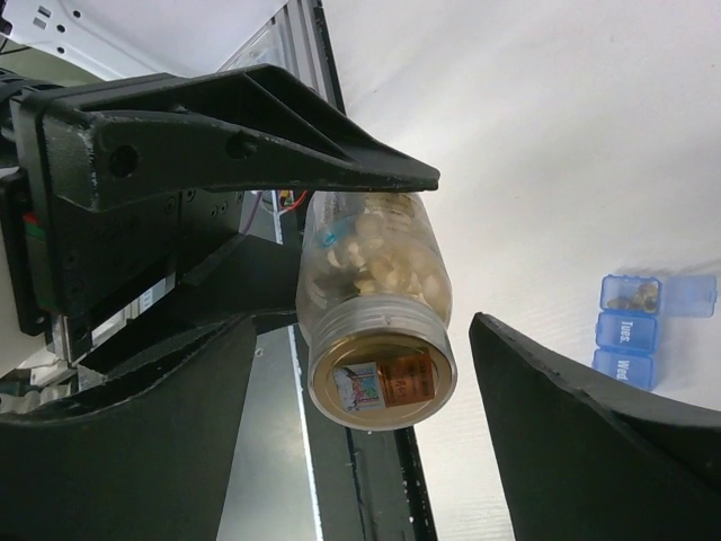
the blue pill box @ [634, 371] left or right of hand:
right
camera range to the blue pill box @ [634, 371] (centimeters):
31.3
